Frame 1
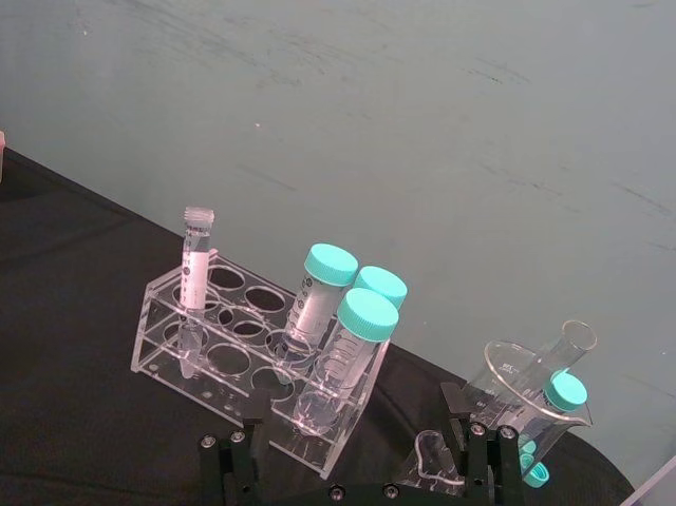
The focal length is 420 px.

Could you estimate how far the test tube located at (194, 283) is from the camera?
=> 275 mm.
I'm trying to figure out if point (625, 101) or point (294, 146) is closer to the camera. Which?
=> Point (625, 101).
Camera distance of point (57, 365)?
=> 294 mm.
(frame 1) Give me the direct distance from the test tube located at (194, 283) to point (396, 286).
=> 134 mm.
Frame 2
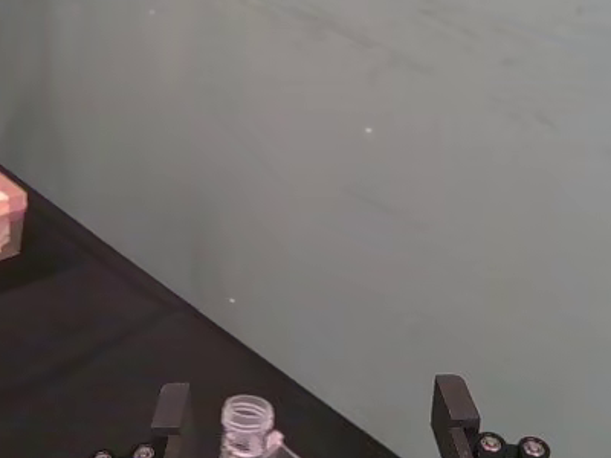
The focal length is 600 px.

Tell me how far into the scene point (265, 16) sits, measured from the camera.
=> 768 mm.
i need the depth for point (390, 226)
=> 756 mm.
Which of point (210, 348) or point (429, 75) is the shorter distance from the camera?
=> Point (210, 348).
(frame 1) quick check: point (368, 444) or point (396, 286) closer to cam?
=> Point (396, 286).
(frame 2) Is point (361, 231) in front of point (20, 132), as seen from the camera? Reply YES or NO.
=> YES.
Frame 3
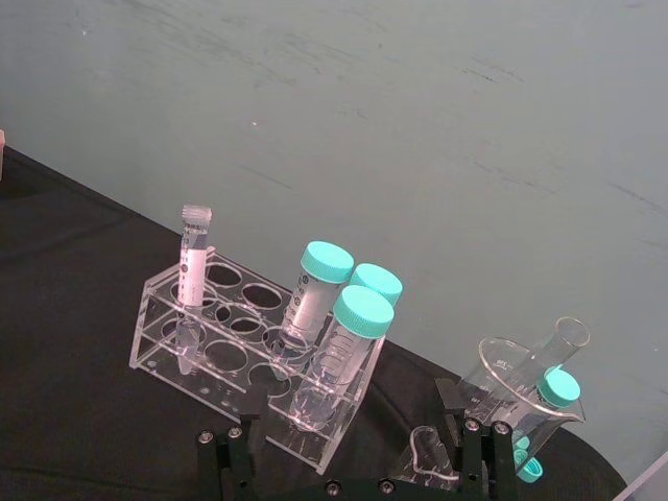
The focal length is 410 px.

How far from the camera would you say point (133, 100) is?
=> 821 mm.
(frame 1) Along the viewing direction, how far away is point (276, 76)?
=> 727 mm.
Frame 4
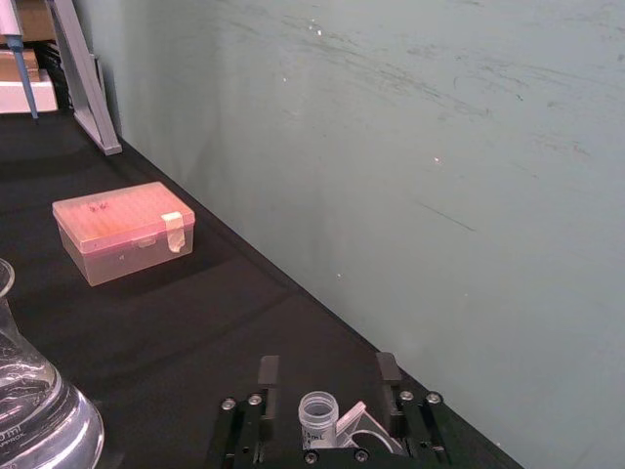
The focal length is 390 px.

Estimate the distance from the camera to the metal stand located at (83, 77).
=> 545 mm.
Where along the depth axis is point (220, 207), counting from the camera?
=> 1201 mm.
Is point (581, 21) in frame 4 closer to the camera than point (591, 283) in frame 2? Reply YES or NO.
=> YES.
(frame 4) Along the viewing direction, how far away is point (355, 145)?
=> 756 mm.
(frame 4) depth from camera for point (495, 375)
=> 695 mm.
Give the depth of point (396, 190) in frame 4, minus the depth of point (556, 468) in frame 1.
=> 352 mm.
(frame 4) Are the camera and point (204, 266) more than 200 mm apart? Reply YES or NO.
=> YES.
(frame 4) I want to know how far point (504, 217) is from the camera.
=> 597 mm.
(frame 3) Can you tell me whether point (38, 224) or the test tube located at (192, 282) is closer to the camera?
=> The test tube located at (192, 282).
